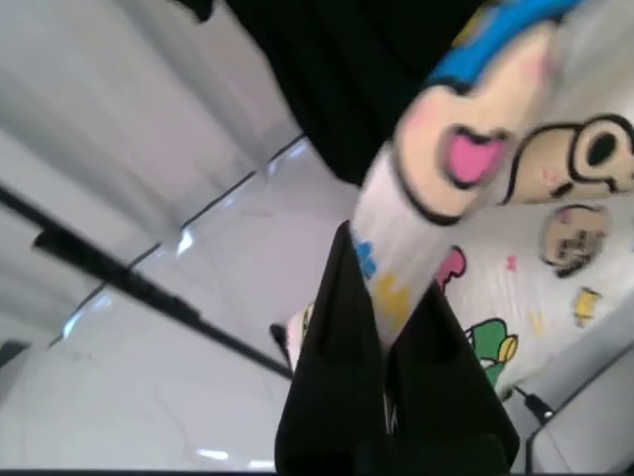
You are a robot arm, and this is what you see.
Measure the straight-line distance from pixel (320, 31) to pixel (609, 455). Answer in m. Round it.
0.69 metres
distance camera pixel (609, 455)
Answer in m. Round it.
0.57 metres
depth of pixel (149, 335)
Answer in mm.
1387 millimetres
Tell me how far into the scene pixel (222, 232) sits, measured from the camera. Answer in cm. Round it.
151 centimetres
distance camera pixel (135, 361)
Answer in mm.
1356 millimetres
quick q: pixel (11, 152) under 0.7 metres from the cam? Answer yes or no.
no
